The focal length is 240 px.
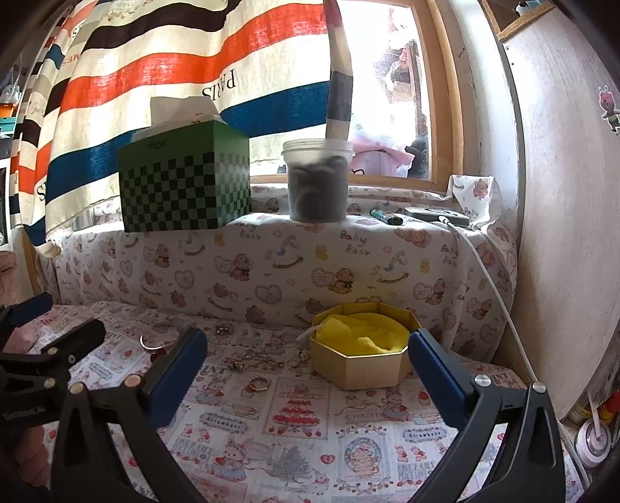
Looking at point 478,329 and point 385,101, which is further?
point 385,101

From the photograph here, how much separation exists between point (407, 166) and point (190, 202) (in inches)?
17.01

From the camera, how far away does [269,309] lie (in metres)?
0.32

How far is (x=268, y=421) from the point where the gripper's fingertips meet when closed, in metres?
0.11

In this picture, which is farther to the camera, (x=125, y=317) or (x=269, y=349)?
(x=125, y=317)

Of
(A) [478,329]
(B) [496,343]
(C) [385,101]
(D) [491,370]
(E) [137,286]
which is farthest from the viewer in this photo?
(C) [385,101]

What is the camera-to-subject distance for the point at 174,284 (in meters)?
0.32

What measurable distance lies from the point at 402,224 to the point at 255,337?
0.24 meters

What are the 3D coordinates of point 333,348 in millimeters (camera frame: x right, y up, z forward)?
(24, -83, 215)

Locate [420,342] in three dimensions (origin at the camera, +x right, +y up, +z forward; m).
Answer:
(0.049, -0.036, 0.091)

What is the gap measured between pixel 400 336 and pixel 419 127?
16.47 inches

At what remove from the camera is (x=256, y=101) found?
290 mm

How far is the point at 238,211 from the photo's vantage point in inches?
12.79

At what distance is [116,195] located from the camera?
0.29 metres

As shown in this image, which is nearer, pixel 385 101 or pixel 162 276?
pixel 162 276

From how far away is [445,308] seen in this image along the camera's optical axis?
0.942ft

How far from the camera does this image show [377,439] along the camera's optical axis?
14.3 cm

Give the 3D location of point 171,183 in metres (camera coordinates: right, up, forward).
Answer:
(-0.170, 0.095, 0.247)

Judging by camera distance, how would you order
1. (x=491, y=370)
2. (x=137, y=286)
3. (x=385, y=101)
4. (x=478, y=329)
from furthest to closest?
(x=385, y=101), (x=137, y=286), (x=478, y=329), (x=491, y=370)

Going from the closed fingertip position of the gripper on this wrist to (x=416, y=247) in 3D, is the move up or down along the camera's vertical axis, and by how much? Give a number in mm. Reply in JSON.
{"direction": "up", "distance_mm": 52}

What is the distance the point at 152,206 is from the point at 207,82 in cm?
27.9

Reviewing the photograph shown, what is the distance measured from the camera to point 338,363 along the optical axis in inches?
7.84

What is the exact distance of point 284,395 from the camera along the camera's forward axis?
19.9 centimetres

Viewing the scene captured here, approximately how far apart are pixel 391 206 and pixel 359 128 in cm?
19.0

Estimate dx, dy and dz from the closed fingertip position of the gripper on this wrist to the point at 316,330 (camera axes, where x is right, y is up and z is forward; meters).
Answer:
(0.007, -0.034, 0.104)

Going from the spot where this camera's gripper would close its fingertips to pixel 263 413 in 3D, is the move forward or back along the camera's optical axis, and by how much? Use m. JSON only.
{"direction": "forward", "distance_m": 0.046}

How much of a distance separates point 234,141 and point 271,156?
7.3cm
